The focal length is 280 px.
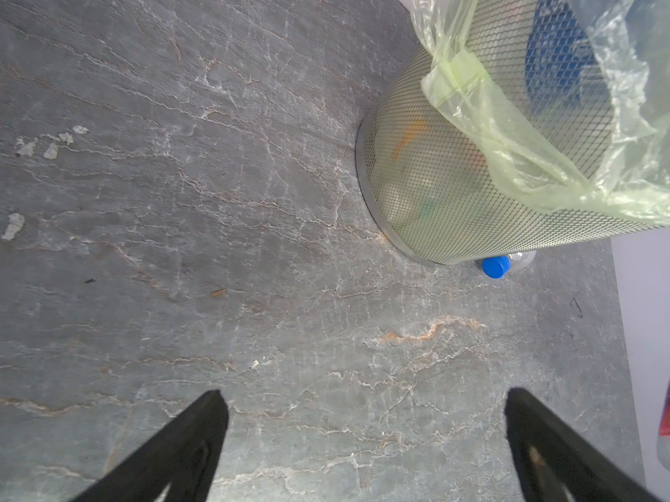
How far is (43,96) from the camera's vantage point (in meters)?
0.201

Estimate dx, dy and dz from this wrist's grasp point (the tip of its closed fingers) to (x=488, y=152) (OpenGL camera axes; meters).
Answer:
(0.085, 0.106, -0.068)

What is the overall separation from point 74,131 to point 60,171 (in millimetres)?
28

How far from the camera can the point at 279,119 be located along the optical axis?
27.9 cm

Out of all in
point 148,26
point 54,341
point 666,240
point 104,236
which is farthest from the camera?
point 666,240

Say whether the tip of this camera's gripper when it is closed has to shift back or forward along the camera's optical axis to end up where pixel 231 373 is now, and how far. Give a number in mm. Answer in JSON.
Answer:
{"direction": "forward", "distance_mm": 120}

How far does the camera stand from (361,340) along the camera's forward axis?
26.9 centimetres

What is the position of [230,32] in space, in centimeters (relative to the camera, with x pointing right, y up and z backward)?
(-9.7, 19.3, -27.5)

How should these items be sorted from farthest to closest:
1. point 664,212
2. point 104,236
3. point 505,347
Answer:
1. point 505,347
2. point 104,236
3. point 664,212

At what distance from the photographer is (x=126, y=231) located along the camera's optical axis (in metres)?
0.205

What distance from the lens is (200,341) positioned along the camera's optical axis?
0.211 meters

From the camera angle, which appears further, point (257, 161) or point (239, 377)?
point (257, 161)

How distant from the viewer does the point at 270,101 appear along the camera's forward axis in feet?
0.915

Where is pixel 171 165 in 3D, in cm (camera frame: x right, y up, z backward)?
(-12.2, 6.1, -22.7)

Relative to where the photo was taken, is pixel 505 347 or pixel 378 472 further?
pixel 505 347

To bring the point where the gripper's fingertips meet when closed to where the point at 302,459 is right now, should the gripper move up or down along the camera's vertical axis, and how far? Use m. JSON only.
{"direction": "down", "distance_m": 0.101}

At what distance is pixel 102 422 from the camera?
180 millimetres

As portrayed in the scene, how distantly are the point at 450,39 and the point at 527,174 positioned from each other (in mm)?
92

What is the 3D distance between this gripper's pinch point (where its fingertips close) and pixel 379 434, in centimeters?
19.8

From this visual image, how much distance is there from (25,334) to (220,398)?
0.153 metres

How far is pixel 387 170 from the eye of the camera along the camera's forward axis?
0.269 meters

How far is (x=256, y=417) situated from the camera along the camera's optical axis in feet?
0.709

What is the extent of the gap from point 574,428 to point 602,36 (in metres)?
0.533

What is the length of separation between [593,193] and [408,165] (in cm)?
14.3

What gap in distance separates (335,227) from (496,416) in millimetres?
292

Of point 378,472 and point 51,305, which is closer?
point 51,305

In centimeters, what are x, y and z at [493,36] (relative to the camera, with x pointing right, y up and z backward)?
(9.6, 12.2, -16.1)
